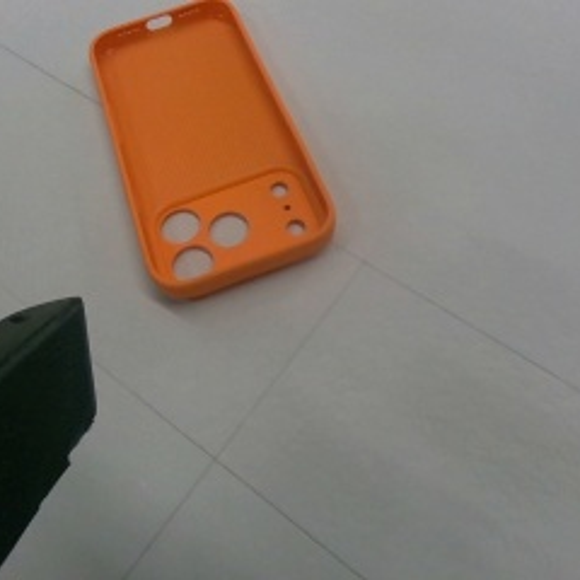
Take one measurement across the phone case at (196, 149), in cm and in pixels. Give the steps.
Physical span ~ 7.8 cm
Endpoints: (122, 174), (290, 118)
Span in the image = sqrt((290 - 122)**2 + (174 - 118)**2) = 177 px
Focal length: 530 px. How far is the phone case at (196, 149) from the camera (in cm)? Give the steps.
Distance = focal length * physical span / span in the image = 530 * 7.8 / 177 = 23.4 cm
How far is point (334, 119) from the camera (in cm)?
24.0
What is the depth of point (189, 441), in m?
0.186
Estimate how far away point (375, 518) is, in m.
0.172
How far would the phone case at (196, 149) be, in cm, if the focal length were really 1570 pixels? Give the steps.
Distance = focal length * physical span / span in the image = 1570 * 7.8 / 177 = 69.2 cm
